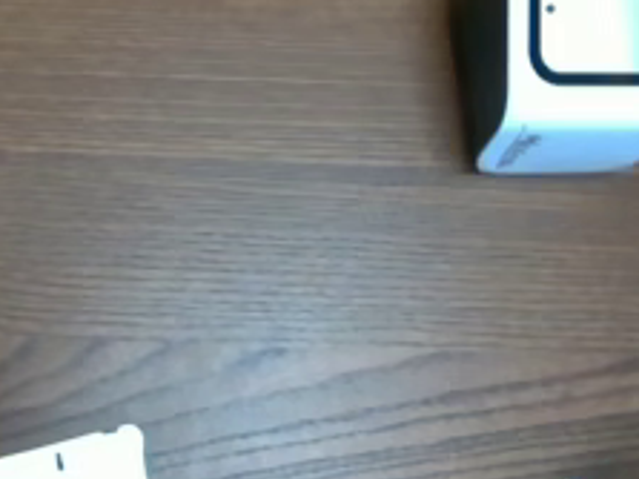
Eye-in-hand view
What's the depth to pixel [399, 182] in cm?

48.3 centimetres

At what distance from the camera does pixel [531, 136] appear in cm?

44.9 centimetres

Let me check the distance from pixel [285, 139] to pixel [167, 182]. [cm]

6.5 centimetres

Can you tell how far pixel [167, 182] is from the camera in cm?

45.0 centimetres

